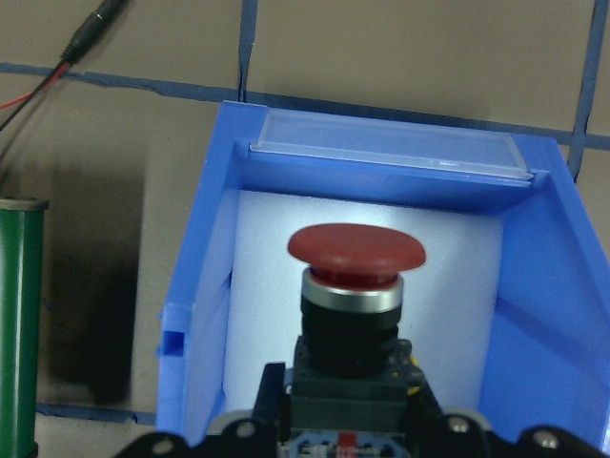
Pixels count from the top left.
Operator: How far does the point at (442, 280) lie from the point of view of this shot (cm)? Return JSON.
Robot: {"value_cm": 29.0}
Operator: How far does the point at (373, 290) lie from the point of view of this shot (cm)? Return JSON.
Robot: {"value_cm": 13.2}
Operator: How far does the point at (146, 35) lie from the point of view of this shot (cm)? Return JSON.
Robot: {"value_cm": 29.5}
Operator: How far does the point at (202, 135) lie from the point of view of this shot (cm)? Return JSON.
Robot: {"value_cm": 30.4}
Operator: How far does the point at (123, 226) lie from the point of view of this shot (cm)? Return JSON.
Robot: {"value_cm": 31.0}
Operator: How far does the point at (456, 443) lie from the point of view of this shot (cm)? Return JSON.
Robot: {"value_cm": 10.5}
